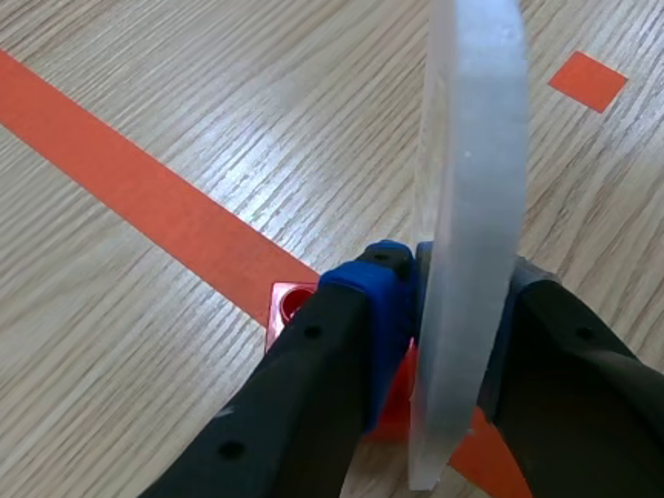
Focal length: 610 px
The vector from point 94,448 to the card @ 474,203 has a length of 11.9 centimetres.
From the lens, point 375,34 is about 20.4 centimetres away.
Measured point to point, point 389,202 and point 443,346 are 9.3 centimetres apart.
